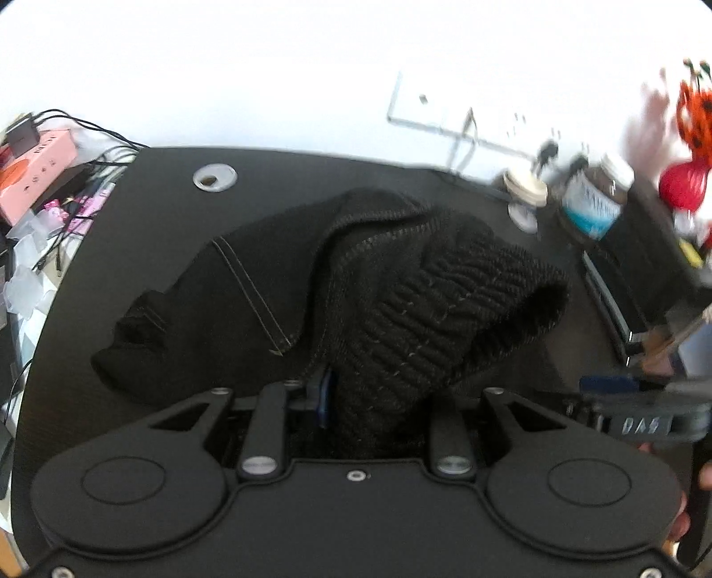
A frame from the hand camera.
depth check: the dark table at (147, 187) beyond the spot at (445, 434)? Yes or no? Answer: yes
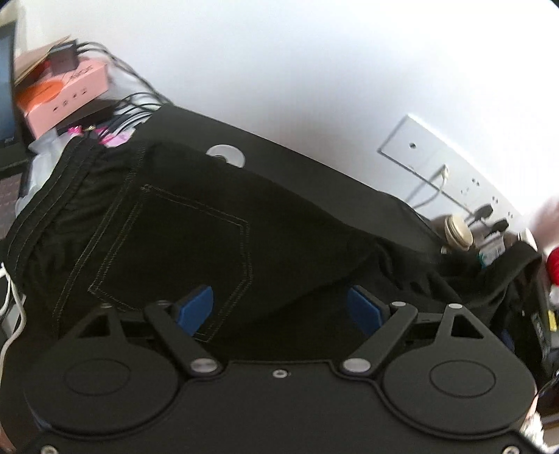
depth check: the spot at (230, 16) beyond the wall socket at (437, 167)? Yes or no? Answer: no
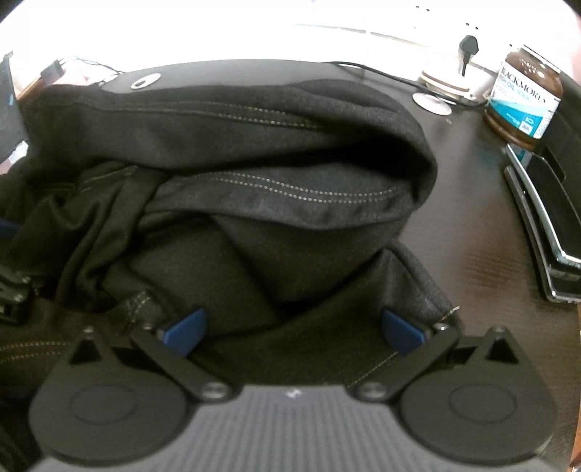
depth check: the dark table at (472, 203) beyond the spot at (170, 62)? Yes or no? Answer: no
